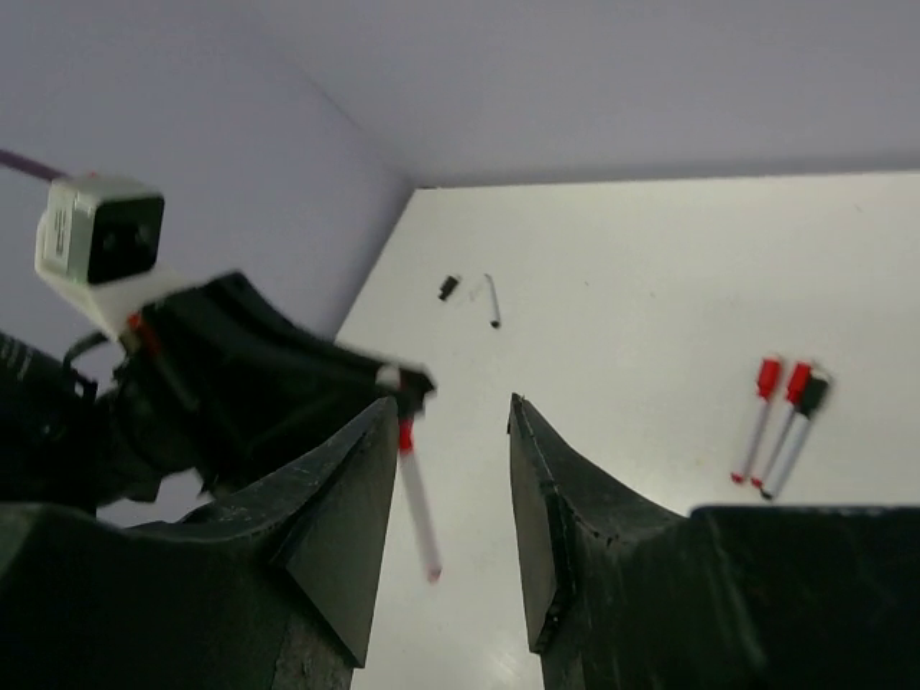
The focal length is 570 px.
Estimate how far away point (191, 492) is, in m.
0.806
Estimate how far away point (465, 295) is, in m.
0.763
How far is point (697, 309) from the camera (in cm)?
54.7
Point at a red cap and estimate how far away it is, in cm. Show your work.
Pixel: (771, 370)
Edges: (763, 396), (774, 356)
Size in the image = √((774 − 763)² + (396 − 356)²) = 41 px
Actual size ≈ 3.5 cm
Depth = focal length × actual size / size in the image = 570 × 3.5 / 41 = 48.7 cm
